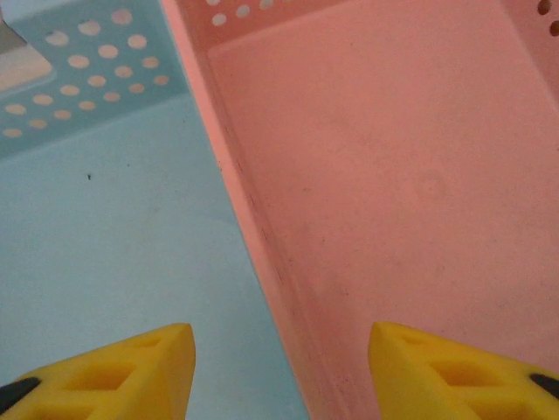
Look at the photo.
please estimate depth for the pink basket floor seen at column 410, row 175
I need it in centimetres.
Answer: 20.2
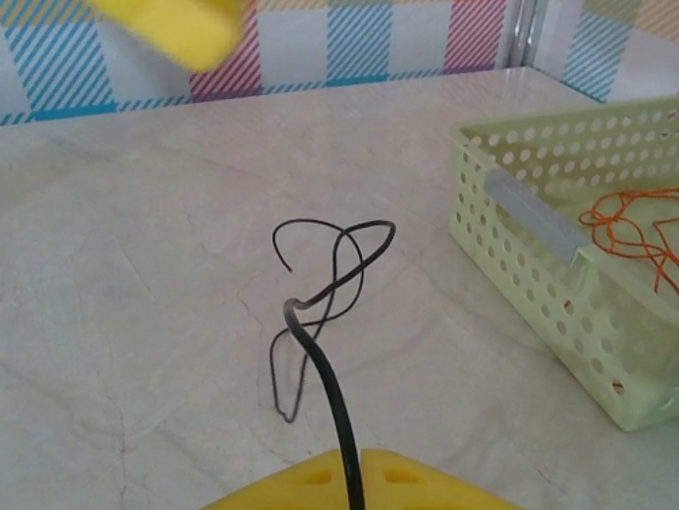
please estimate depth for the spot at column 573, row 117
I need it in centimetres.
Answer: 38.3
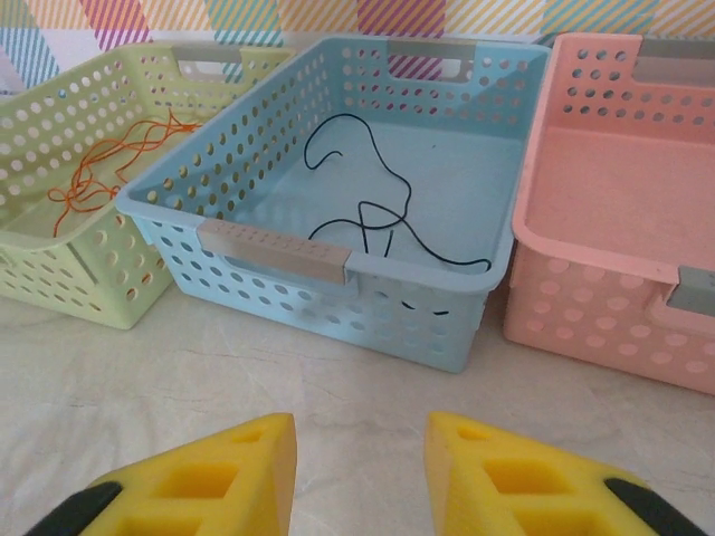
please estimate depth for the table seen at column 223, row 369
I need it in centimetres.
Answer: 25.5
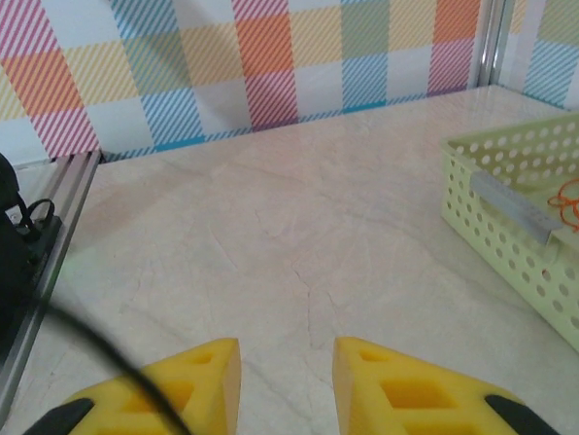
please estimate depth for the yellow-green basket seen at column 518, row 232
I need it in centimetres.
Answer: 27.7
